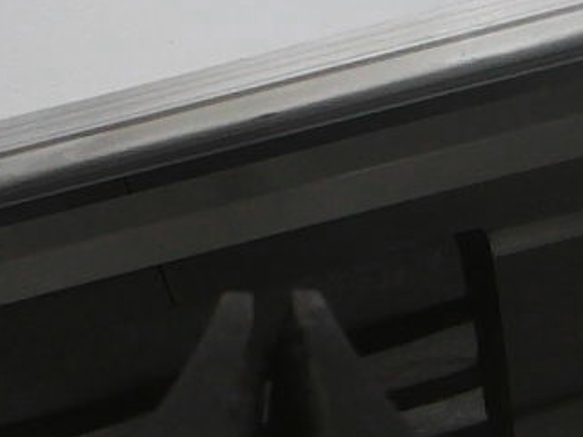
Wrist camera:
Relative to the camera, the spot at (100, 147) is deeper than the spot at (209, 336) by 0.137 m.
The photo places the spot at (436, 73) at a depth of 0.234 m.
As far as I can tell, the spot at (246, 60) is 0.242 m from the camera.
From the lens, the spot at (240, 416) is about 0.086 m away.
